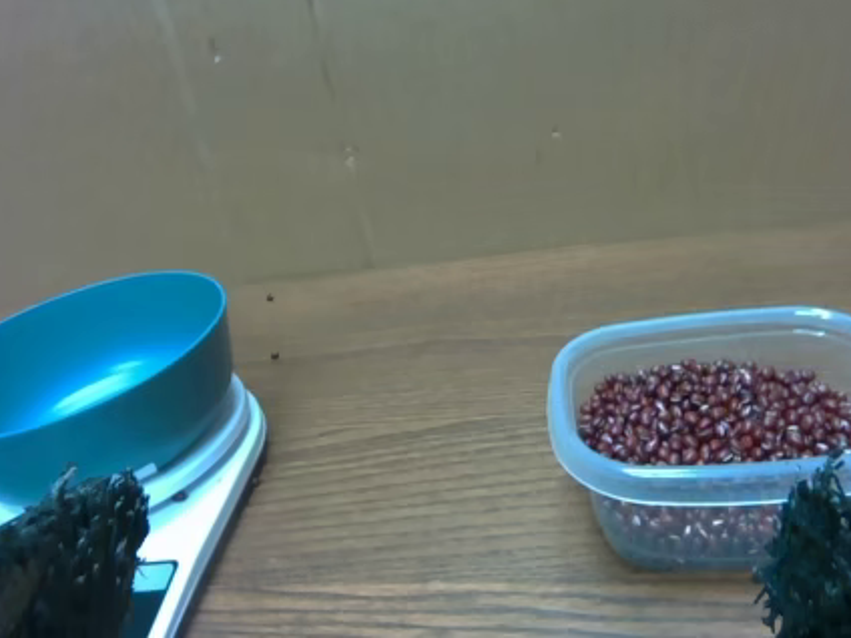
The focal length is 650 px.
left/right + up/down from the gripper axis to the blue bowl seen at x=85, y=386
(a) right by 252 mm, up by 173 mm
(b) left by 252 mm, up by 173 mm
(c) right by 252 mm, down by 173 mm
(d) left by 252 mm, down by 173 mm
d
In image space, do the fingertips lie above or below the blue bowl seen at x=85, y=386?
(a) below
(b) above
a
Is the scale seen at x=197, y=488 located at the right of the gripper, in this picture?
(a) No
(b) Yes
a
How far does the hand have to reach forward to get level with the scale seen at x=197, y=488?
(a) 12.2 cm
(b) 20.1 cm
b
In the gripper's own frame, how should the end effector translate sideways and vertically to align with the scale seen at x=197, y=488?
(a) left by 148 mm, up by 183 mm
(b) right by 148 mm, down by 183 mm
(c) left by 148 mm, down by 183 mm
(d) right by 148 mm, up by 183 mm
c
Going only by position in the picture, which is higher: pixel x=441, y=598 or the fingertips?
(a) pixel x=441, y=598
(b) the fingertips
b
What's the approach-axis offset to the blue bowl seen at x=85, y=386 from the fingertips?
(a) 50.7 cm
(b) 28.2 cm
b
